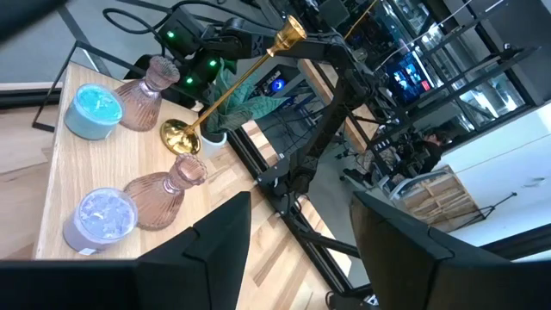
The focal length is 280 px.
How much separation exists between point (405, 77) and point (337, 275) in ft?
10.612

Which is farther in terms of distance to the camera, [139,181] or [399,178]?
[399,178]

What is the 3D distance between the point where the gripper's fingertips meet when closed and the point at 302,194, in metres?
0.662

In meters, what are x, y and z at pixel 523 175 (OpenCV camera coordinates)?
(3.561, 0.247, 3.993)

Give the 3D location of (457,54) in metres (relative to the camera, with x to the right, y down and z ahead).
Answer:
(2.288, -1.310, 3.498)

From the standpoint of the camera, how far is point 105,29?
1934 mm

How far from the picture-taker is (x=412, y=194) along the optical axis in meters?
5.037

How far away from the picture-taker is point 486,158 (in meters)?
4.174

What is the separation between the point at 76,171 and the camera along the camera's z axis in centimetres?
29.7

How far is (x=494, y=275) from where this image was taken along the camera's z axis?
4.4cm

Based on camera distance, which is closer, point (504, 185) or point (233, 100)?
point (233, 100)

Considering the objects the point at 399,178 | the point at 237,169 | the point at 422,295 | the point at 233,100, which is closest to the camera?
the point at 422,295

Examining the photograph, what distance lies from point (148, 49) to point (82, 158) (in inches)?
87.48

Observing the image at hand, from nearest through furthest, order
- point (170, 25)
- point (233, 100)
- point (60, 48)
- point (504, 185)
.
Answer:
point (170, 25) → point (233, 100) → point (60, 48) → point (504, 185)

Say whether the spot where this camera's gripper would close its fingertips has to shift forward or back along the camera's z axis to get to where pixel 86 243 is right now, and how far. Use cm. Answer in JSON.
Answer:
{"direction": "forward", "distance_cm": 14.1}

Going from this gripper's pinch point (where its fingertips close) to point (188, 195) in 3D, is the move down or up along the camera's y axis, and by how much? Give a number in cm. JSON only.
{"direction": "down", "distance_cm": 3.4}

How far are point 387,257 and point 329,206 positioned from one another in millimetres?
3028

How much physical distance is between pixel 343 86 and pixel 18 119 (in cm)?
56.4

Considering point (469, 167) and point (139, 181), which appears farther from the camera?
point (469, 167)

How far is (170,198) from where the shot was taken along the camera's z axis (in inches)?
12.56

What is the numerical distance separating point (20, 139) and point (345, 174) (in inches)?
138.32

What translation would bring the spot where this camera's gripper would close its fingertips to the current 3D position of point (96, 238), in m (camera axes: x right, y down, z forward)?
(-0.172, 0.053, 0.140)

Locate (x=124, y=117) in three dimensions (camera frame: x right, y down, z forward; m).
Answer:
(-0.207, -0.055, 0.376)

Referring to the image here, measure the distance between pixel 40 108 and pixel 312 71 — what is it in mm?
1914

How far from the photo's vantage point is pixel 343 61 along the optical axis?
56.3 centimetres

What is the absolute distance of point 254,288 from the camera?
59.4 cm

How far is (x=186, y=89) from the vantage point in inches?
21.05
